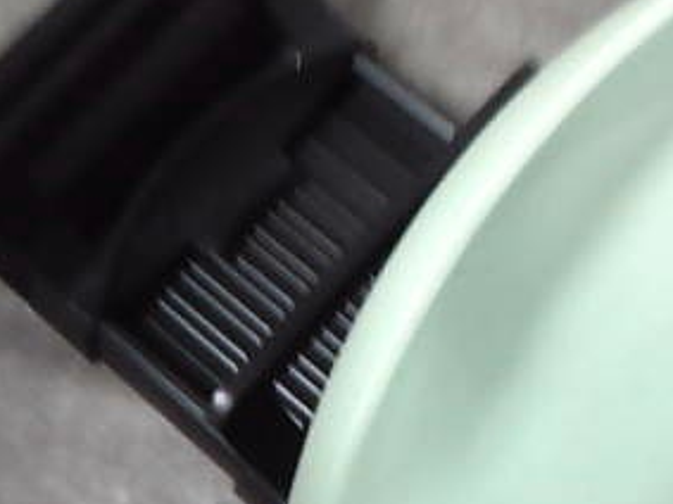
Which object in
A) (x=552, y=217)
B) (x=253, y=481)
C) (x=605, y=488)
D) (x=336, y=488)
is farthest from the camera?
(x=253, y=481)

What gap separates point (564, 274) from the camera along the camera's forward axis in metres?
0.18

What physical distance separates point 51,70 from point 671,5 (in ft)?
0.47

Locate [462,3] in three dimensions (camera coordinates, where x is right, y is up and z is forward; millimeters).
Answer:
(37, 73, 327)

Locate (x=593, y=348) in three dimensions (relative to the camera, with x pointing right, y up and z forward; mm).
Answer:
(46, -17, 195)

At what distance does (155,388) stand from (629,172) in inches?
5.45

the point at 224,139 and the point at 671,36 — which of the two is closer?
the point at 671,36

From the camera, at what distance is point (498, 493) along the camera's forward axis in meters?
0.19

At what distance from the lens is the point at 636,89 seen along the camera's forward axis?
164 millimetres

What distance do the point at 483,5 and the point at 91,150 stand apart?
0.13 meters

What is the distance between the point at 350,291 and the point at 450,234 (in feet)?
0.37

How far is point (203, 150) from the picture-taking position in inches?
11.29

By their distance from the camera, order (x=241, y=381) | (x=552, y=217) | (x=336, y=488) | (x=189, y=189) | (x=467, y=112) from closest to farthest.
1. (x=336, y=488)
2. (x=552, y=217)
3. (x=241, y=381)
4. (x=189, y=189)
5. (x=467, y=112)

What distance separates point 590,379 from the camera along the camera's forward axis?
0.648ft

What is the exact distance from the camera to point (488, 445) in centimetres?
18.7

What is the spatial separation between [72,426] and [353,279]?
0.10 m

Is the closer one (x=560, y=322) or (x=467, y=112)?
(x=560, y=322)

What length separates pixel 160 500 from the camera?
28.0 centimetres

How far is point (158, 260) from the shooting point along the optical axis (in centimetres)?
28.0

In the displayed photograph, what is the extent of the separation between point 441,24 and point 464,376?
0.566ft

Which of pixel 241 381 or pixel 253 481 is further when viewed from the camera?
pixel 253 481

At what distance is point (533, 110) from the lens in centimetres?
14.1

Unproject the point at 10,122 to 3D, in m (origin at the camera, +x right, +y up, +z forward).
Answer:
(-0.071, 0.028, 0.235)
